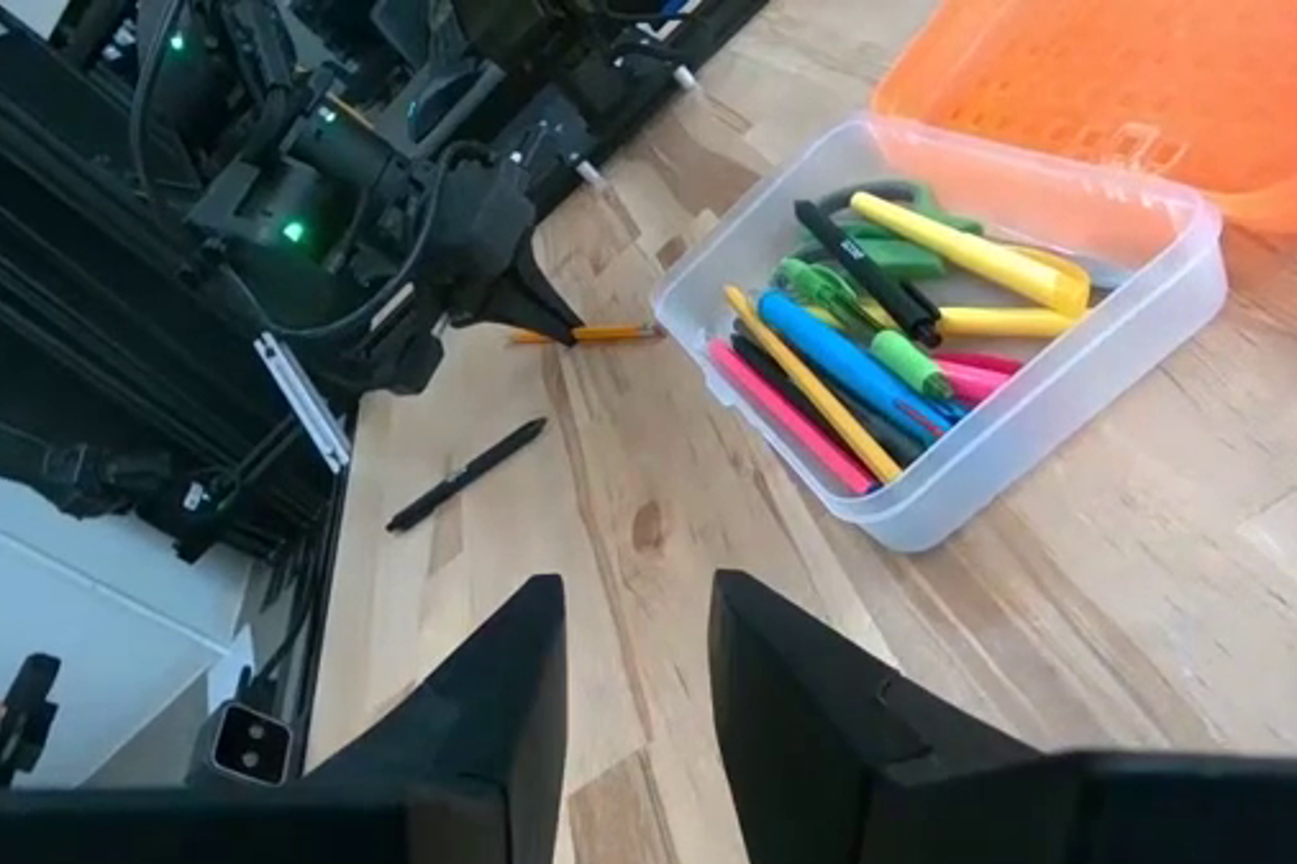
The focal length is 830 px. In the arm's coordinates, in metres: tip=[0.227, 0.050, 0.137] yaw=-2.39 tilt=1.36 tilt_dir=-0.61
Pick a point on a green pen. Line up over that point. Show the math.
Green pen: at (813, 283)
Spot straight below the gripper: below the image
Error right in the image ~ 0.018 m
Error up in the image ~ 0.252 m
Image right, in the arm's axes = (cos(yaw), sin(yaw)) = (cos(-2.39), sin(-2.39)) = (-0.731, -0.683)
Image up, in the arm's axes = (-sin(yaw), cos(yaw)) = (0.683, -0.731)
Move = error right * image right + error up * image up = 0.018 * (-0.731, -0.683) + 0.252 * (0.683, -0.731) = (0.159, -0.197) m
Target = tip + move = (0.227, 0.050) + (0.159, -0.197) = (0.386, -0.147) m
Distance to move = sqrt(0.159**2 + (-0.197)**2) = 0.253 m
Lined up already (within 0.02 m)? 0.253 >= 0.02, so no
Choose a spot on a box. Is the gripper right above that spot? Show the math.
Box: at (1106, 214)
Spot straight below the gripper: below the image
Error right in the image ~ 0.105 m
Error up in the image ~ 0.181 m
Image right, in the arm's axes = (cos(yaw), sin(yaw)) = (cos(-2.39), sin(-2.39)) = (-0.731, -0.683)
Image up, in the arm's axes = (-sin(yaw), cos(yaw)) = (0.683, -0.731)
Move = error right * image right + error up * image up = 0.105 * (-0.731, -0.683) + 0.181 * (0.683, -0.731) = (0.047, -0.204) m
Target = tip + move = (0.227, 0.050) + (0.047, -0.204) = (0.274, -0.154) m
Distance to move = sqrt(0.047**2 + (-0.204)**2) = 0.209 m
Lined up (within 0.02 m)? 0.209 >= 0.02, so no
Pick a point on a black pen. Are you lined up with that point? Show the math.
Black pen: at (483, 462)
Spot straight below the gripper: below the image
Error right in the image ~ -0.207 m
Error up in the image ~ 0.339 m
Image right, in the arm's axes = (cos(yaw), sin(yaw)) = (cos(-2.39), sin(-2.39)) = (-0.731, -0.683)
Image up, in the arm's axes = (-sin(yaw), cos(yaw)) = (0.683, -0.731)
Move = error right * image right + error up * image up = -0.207 * (-0.731, -0.683) + 0.339 * (0.683, -0.731) = (0.383, -0.106) m
Target = tip + move = (0.227, 0.050) + (0.383, -0.106) = (0.610, -0.056) m
Distance to move = sqrt(0.383**2 + (-0.106)**2) = 0.397 m
Lined up (within 0.02 m)? 0.397 >= 0.02, so no
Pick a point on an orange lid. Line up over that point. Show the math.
Orange lid: at (1190, 91)
Spot straight below the gripper: below the image
Error right in the image ~ 0.156 m
Error up in the image ~ 0.235 m
Image right, in the arm's axes = (cos(yaw), sin(yaw)) = (cos(-2.39), sin(-2.39)) = (-0.731, -0.683)
Image up, in the arm's axes = (-sin(yaw), cos(yaw)) = (0.683, -0.731)
Move = error right * image right + error up * image up = 0.156 * (-0.731, -0.683) + 0.235 * (0.683, -0.731) = (0.046, -0.278) m
Target = tip + move = (0.227, 0.050) + (0.046, -0.278) = (0.273, -0.228) m
Distance to move = sqrt(0.046**2 + (-0.278)**2) = 0.282 m
Lined up already (within 0.02 m)? 0.282 >= 0.02, so no
